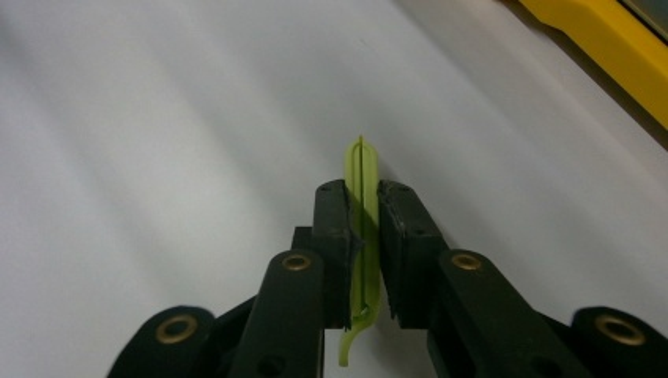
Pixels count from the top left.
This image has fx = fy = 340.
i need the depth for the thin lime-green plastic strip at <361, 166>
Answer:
9.1 centimetres
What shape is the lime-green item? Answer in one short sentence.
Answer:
It is long and narrow, with a curved tail at one end.
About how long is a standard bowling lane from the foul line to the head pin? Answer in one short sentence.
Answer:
It is about 18.3 metres, or 60 feet, long.
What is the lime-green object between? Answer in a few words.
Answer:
The two black jaws
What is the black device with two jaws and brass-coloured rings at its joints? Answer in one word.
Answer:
Gripper
